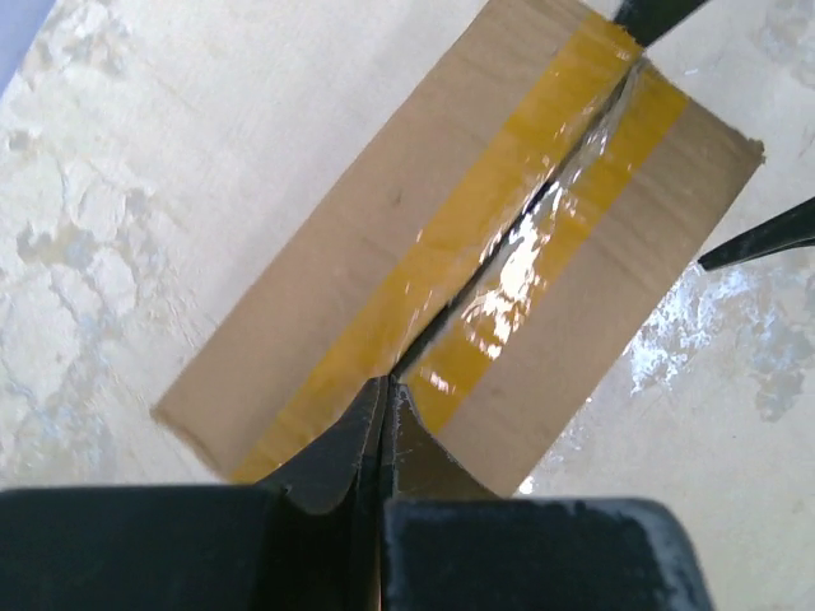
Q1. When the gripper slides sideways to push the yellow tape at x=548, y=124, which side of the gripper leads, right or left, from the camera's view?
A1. right

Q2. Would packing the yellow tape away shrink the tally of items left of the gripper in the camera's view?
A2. no

